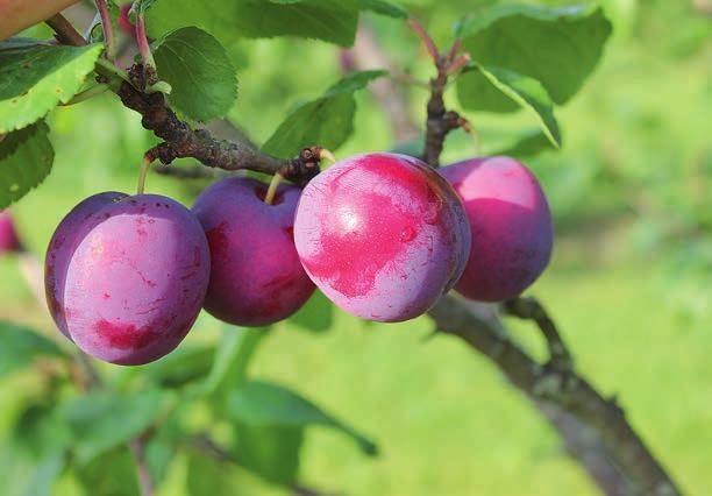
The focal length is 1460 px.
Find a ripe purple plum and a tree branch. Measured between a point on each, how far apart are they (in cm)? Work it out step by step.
Ripe purple plum: at (383, 235), depth ≈ 40.3 cm
Tree branch: at (194, 137), depth ≈ 40.5 cm
Difference in the image plane ≈ 5.9 cm
Depth difference = 40.5 − 40.3 = 0.2 cm
Distance = √(difference in the image plane² + depth difference²) = √(5.9² + 0.2²) = 5.9 cm
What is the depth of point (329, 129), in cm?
51.4
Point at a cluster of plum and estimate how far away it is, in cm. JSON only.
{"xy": [293, 252], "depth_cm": 43.1}
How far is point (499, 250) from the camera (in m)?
0.465
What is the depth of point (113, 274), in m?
0.400
